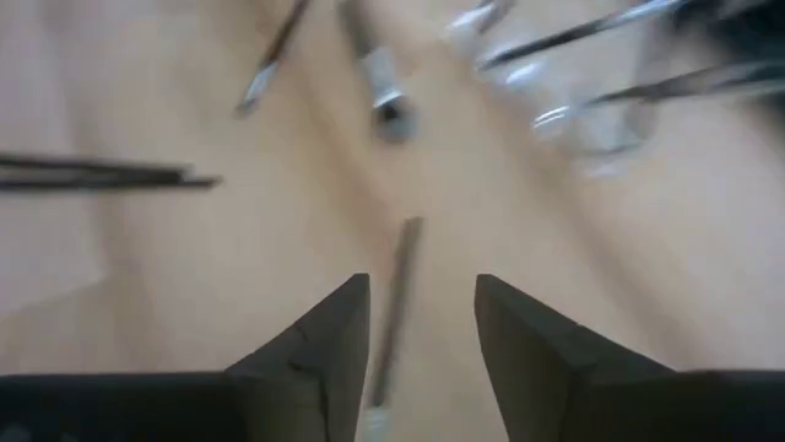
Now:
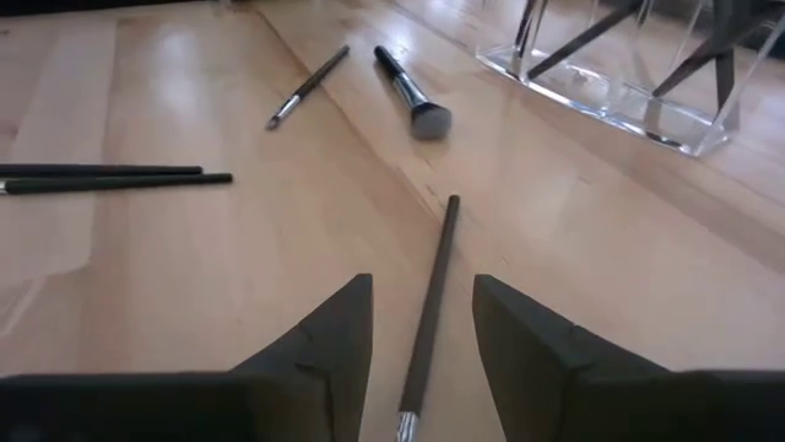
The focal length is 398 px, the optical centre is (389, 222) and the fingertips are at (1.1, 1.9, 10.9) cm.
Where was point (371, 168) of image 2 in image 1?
[343, 171]
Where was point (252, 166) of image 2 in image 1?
[232, 161]
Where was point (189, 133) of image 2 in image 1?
[164, 113]
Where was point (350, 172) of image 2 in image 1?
[323, 176]
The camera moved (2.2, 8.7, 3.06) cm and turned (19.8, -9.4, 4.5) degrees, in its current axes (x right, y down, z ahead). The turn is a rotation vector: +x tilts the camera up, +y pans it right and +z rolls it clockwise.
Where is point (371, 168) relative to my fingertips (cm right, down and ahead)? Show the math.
Same point in image 1: (343, 171)
Lens distortion: small
Without the rotation = (343, 171) rotated by (-19.8, 9.4, -4.5) degrees = (410, 312)
Parallax in y = 312 - 168 = 144 px
Pixels from centre = 312 - 222 = 90 px
Depth = (focal length * move down - pixels from centre * move ahead) / parallax = (398 * 8.7 - 90 * 3.06) / 144 = (3462.6 - 275.4) / 144 = 3187.2 / 144 = 22.1 cm
Right of the camera = (x - centre x) * depth / focal length = (371 - 389) * 22.1 / 398 = -1.0 cm
Down from the camera = (y - centre y) * depth / focal length = (168 - 222) * 22.1 / 398 = -3.0 cm
From the fingertips = (right, down, depth) - fingertips = (-1.0, -3.0, 22.1) - (1.1, 1.9, 10.9) = (-2.1, -4.9, 11.2) cm
Between the fingers? no
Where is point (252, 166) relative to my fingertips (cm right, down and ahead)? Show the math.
Same point in image 1: (232, 161)
Lens distortion: small
Without the rotation = (232, 161) rotated by (-19.8, 9.4, -4.5) degrees = (304, 309)
Parallax in y = 309 - 166 = 143 px
Pixels from centre = 309 - 222 = 87 px
Depth = (focal length * move down - pixels from centre * move ahead) / parallax = (398 * 8.7 - 87 * 3.06) / 143 = (3462.6 - 266.22) / 143 = 3196.38 / 143 = 22.4 cm
Right of the camera = (x - centre x) * depth / focal length = (252 - 389) * 22.4 / 398 = -7.7 cm
Down from the camera = (y - centre y) * depth / focal length = (166 - 222) * 22.4 / 398 = -3.2 cm
From the fingertips = (right, down, depth) - fingertips = (-7.7, -3.2, 22.4) - (1.1, 1.9, 10.9) = (-8.8, -5.1, 11.5) cm
Between the fingers? no
